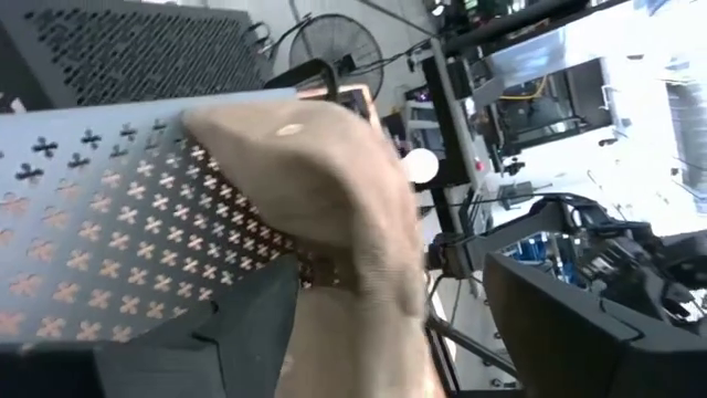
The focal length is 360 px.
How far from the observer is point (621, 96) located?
163.36 inches

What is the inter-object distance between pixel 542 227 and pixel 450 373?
419 millimetres

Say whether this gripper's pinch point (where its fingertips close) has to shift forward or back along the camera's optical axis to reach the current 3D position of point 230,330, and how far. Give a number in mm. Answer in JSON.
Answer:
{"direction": "back", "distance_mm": 46}

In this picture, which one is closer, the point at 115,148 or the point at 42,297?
the point at 42,297

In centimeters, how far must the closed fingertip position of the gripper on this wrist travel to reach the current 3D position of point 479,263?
67.9

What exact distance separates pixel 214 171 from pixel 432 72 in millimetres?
1037

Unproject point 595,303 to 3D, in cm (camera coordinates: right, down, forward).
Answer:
(4.9, 2.1, 7.2)

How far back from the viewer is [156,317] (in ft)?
0.46

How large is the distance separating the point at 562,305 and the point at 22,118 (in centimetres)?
16.9

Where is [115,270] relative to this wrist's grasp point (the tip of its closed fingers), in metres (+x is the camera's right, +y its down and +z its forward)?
(-0.100, 0.006, 0.023)

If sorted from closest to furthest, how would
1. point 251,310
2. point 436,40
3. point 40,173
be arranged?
point 251,310 < point 40,173 < point 436,40

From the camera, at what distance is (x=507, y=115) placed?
12.048ft

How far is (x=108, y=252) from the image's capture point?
0.13 m

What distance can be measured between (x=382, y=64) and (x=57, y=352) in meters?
2.10

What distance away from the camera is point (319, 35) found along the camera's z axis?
1.94 m

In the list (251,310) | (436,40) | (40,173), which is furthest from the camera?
(436,40)

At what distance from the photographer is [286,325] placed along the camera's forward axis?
9.4cm

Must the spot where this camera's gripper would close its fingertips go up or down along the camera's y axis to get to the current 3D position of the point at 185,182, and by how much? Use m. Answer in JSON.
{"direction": "up", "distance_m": 0.028}

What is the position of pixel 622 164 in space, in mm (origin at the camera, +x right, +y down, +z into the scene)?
(3197, -461, 4251)

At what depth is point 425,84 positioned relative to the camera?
1143 mm

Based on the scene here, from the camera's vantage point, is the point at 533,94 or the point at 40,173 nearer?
the point at 40,173

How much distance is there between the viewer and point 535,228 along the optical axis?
0.76 meters

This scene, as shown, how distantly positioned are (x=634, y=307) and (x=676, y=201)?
194.38 inches

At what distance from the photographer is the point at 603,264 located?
1.362 ft

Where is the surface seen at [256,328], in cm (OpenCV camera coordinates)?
(-2.1, 2.7, 7.5)

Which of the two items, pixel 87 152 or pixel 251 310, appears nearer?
pixel 251 310

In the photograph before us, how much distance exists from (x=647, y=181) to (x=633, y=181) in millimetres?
135
